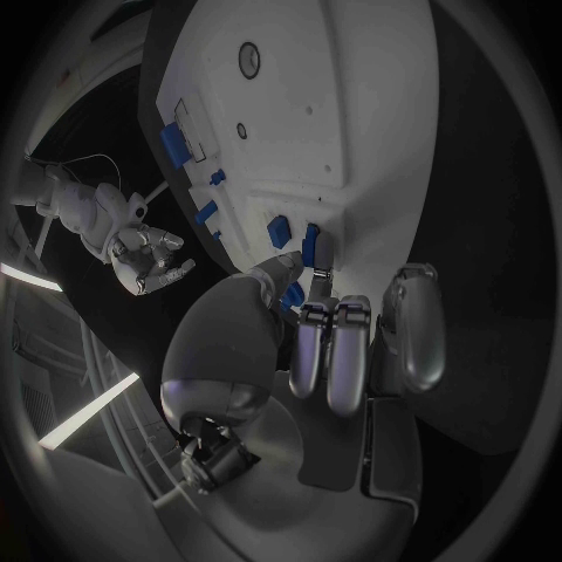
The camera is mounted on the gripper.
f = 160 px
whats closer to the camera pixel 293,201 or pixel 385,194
pixel 385,194
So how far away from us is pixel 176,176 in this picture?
13.9 in
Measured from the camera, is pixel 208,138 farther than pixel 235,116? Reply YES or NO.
YES
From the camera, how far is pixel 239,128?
4.4 in
